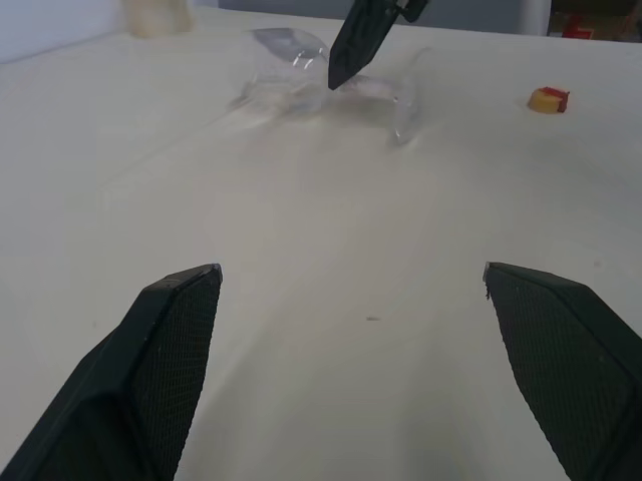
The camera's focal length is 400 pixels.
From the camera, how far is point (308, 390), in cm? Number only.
15.8

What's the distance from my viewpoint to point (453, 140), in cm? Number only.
32.3

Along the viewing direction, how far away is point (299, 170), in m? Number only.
0.304

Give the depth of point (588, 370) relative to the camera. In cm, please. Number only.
6.4

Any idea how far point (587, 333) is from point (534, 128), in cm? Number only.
32.5

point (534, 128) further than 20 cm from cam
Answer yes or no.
Yes

